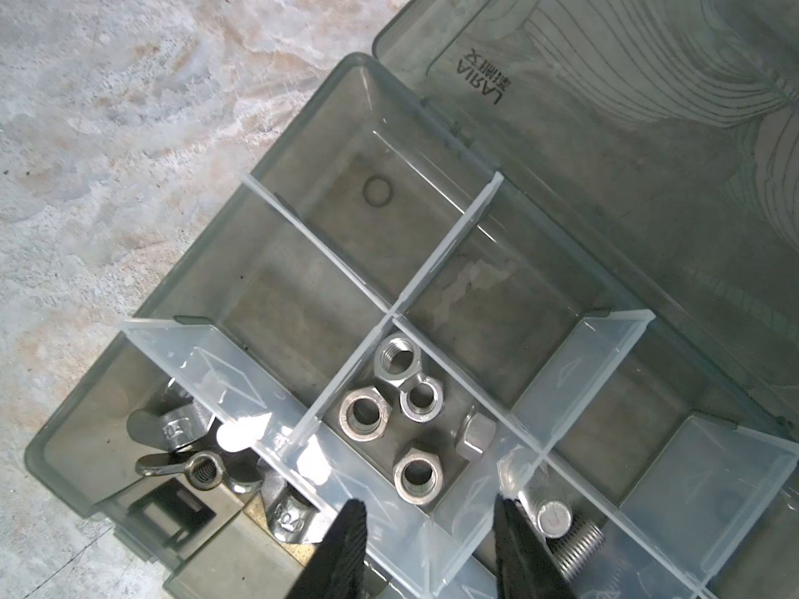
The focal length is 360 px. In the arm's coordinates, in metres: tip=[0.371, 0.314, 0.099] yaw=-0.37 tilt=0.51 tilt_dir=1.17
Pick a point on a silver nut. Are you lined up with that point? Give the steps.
Silver nut: pixel (364, 410)
Spot straight below the gripper: (418, 427)
Offset right in the image ≈ -0.028 m
Offset up in the image ≈ 0.008 m
Image right, in the arm's axes = (cos(yaw), sin(yaw)) = (cos(-0.37), sin(-0.37)) = (0.932, -0.362)
Image up, in the arm's axes = (-sin(yaw), cos(yaw)) = (0.362, 0.932)
Move = offset right × image right + offset up × image up = -0.028 × (0.932, -0.362) + 0.008 × (0.362, 0.932) = (-0.023, 0.018) m
New position = tip + move = (0.371, 0.314) + (-0.023, 0.018) = (0.348, 0.332) m
Length of the move = √((-0.023)² + 0.018²) = 0.029 m
Lined up (within 0.02 m)? 0.029 ≥ 0.02, so no
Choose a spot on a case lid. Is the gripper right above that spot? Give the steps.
Case lid: pixel (708, 131)
Spot straight below the gripper: (418, 427)
Offset right in the image ≈ 0.154 m
Offset up in the image ≈ 0.145 m
Image right, in the arm's axes = (cos(yaw), sin(yaw)) = (cos(-0.37), sin(-0.37)) = (0.932, -0.362)
Image up, in the arm's axes = (-sin(yaw), cos(yaw)) = (0.362, 0.932)
Move = offset right × image right + offset up × image up = 0.154 × (0.932, -0.362) + 0.145 × (0.362, 0.932) = (0.196, 0.079) m
New position = tip + move = (0.371, 0.314) + (0.196, 0.079) = (0.567, 0.393) m
Length of the move = √(0.196² + 0.079²) = 0.211 m
Lined up (within 0.02 m)? 0.211 ≥ 0.02, so no
